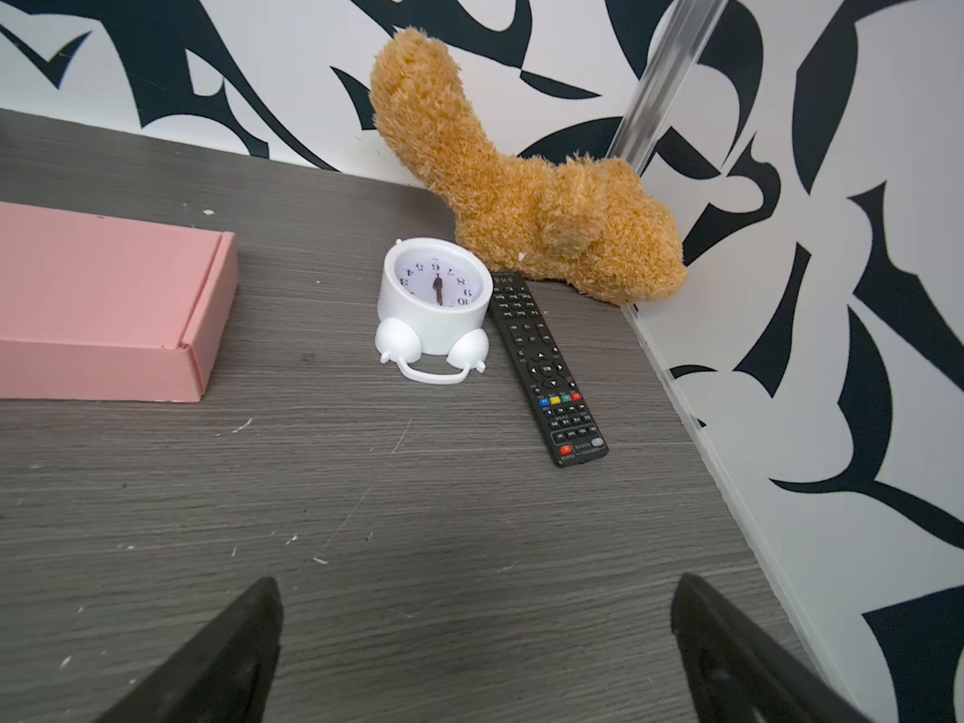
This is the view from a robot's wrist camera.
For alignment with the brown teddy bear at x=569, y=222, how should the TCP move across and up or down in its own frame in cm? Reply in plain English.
6.6 cm right and 3.7 cm up to line up with the brown teddy bear at x=569, y=222.
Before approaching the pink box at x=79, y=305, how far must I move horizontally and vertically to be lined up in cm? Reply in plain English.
21.9 cm left and 1.8 cm up to line up with the pink box at x=79, y=305.
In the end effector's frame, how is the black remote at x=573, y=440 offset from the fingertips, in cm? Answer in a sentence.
Move the gripper 6.1 cm right, 8.8 cm down and 17.6 cm forward.
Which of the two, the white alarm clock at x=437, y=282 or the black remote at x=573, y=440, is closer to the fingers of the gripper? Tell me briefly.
Should be the black remote.
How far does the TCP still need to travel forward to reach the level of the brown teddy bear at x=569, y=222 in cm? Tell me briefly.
Looks like 28.5 cm.
